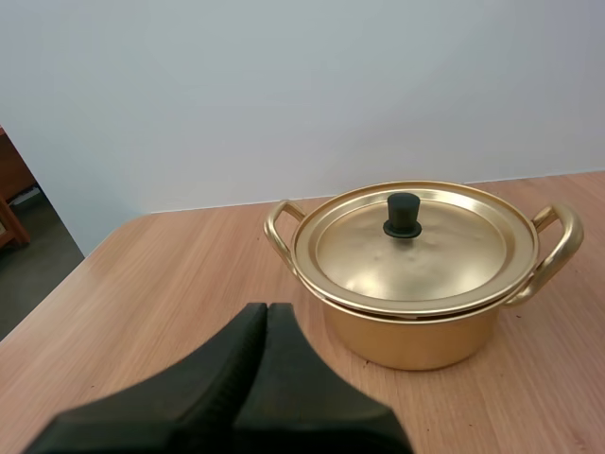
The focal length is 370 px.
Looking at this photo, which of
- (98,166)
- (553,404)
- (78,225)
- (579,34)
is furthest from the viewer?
(78,225)

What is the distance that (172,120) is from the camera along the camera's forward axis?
46.0cm

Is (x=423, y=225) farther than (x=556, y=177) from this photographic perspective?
No

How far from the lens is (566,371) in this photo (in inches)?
9.25

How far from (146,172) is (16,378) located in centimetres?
28.4

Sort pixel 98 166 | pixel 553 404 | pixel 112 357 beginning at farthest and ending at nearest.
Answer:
pixel 98 166 > pixel 112 357 > pixel 553 404

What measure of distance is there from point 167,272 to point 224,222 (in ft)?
0.349

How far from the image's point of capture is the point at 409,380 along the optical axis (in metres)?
0.247

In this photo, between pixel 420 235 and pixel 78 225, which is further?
pixel 78 225

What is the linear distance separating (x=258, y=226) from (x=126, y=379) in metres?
0.227

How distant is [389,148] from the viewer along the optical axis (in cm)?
45.6

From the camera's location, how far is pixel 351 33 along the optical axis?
1.284ft

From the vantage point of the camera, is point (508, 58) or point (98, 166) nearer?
point (508, 58)

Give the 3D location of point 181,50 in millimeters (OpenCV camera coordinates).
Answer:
(-145, -200, 414)

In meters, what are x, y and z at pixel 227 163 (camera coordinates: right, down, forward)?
(-0.108, -0.083, 0.486)

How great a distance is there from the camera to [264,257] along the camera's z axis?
40.0cm

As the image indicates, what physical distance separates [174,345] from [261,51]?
31.8 centimetres

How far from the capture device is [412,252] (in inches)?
9.54

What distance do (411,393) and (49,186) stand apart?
55.6 cm

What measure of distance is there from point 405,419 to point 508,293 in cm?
9.9

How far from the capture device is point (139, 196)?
0.524 meters

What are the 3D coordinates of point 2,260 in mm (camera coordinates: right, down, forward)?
(-1496, 167, 1774)

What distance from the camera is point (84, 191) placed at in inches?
20.78
